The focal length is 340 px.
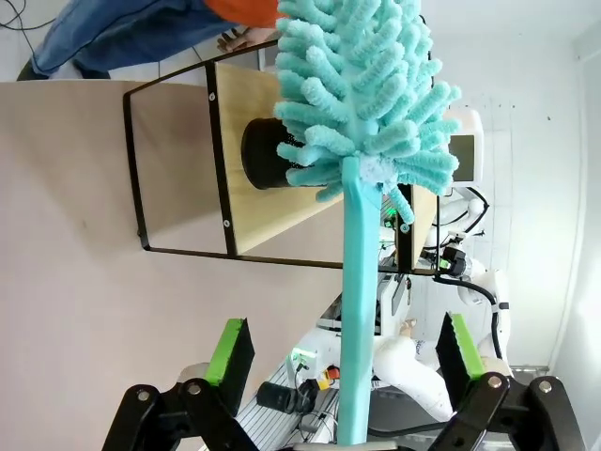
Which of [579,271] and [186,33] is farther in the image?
[579,271]

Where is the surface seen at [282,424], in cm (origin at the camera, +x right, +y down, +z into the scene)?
(-6.8, 67.6, 106.2)

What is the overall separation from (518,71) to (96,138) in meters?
3.600

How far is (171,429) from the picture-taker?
98 mm

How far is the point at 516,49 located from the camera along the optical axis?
8.431 feet

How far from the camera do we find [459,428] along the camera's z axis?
2.96 inches

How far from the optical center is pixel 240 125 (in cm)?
34.3

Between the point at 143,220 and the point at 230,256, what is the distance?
0.507 feet

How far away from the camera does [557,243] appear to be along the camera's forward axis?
2799mm

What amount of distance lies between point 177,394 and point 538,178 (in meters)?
3.626

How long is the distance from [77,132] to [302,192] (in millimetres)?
303

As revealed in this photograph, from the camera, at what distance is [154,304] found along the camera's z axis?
17.34 inches

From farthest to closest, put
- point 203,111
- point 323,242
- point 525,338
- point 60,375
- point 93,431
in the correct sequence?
point 525,338 → point 323,242 → point 203,111 → point 93,431 → point 60,375

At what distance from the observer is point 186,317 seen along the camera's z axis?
1.626ft

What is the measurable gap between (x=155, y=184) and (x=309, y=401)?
3.551ft

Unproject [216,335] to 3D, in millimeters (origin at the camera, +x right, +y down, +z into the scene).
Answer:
(-148, 182, 561)

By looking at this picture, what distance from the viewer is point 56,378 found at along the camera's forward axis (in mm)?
295

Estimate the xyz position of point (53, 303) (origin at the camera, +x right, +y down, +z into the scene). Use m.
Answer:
(-0.274, 0.080, 0.303)

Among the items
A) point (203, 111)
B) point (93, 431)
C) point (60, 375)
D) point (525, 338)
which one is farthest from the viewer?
point (525, 338)

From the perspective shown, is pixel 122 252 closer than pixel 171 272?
Yes

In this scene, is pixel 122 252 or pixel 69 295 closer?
pixel 69 295

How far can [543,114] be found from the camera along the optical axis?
8.554 ft

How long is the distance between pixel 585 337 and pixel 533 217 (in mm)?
1316
